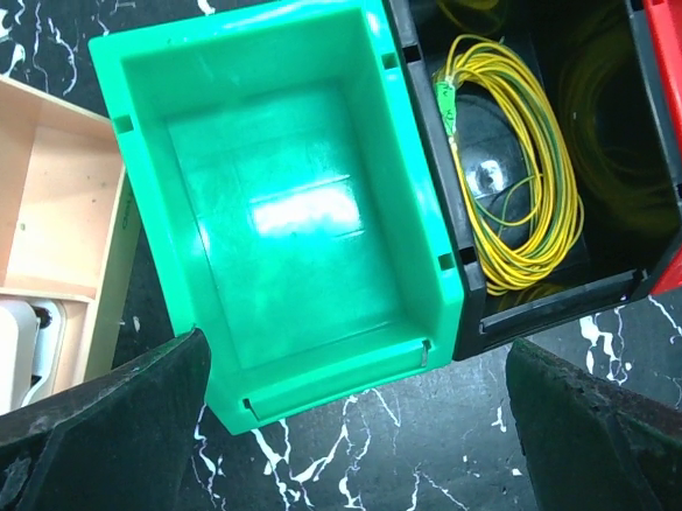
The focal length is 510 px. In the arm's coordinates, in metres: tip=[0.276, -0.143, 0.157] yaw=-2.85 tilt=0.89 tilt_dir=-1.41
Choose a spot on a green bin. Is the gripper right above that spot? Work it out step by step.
Green bin: at (259, 105)
Where the gripper would land: (317, 317)
Offset right in the image ≈ -0.033 m
Offset up in the image ≈ 0.119 m
Image right, in the arm's axes = (cos(yaw), sin(yaw)) = (cos(-2.85), sin(-2.85)) = (-0.958, -0.287)
Image up, in the arm's axes = (-sin(yaw), cos(yaw)) = (0.287, -0.958)
Move = offset right * image right + offset up * image up = -0.033 * (-0.958, -0.287) + 0.119 * (0.287, -0.958) = (0.066, -0.105) m
Target = tip + move = (0.276, -0.143) + (0.066, -0.105) = (0.342, -0.248) m
Length of the move = sqrt(0.066^2 + (-0.105)^2) = 0.124 m
Lined up (within 0.02 m)? 0.124 >= 0.02, so no
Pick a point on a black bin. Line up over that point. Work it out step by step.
Black bin: at (582, 40)
Where the gripper would land: (317, 317)
Offset right in the image ≈ 0.134 m
Offset up in the image ≈ 0.148 m
Image right, in the arm's axes = (cos(yaw), sin(yaw)) = (cos(-2.85), sin(-2.85)) = (-0.958, -0.287)
Image up, in the arm's axes = (-sin(yaw), cos(yaw)) = (0.287, -0.958)
Move = offset right * image right + offset up * image up = 0.134 * (-0.958, -0.287) + 0.148 * (0.287, -0.958) = (-0.086, -0.180) m
Target = tip + move = (0.276, -0.143) + (-0.086, -0.180) = (0.190, -0.323) m
Length of the move = sqrt((-0.086)^2 + (-0.180)^2) = 0.199 m
Lined up already (within 0.02 m)? 0.199 >= 0.02, so no
